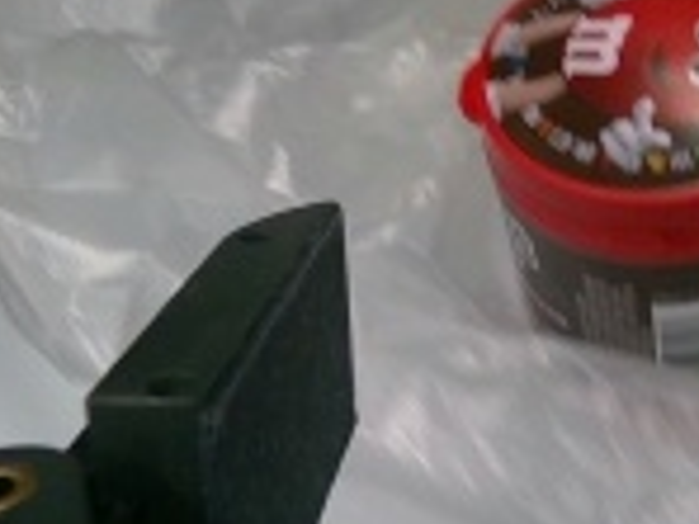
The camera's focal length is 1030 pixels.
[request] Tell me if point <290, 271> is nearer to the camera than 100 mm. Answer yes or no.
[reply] Yes.
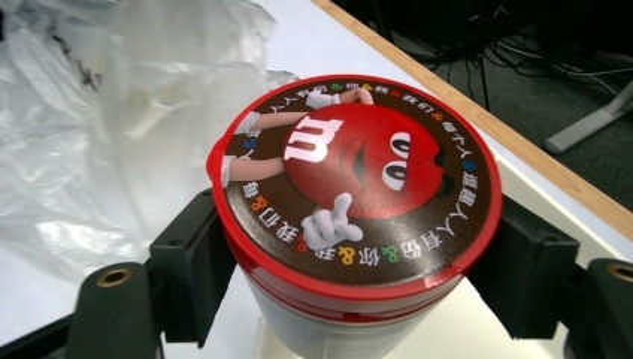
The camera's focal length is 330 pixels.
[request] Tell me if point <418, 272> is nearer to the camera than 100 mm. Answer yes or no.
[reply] Yes.
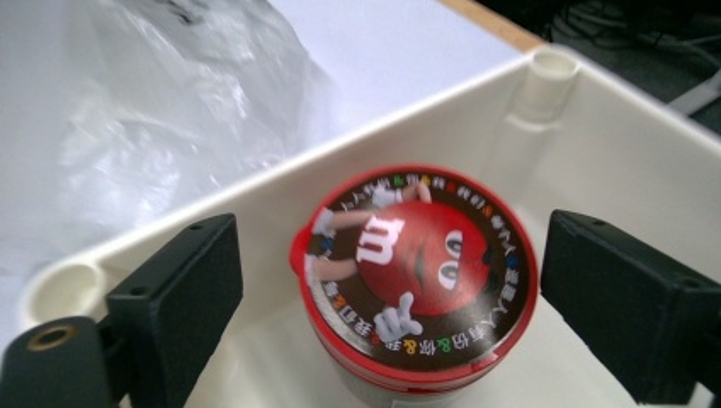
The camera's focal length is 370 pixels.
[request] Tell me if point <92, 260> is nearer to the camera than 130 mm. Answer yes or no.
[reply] Yes.
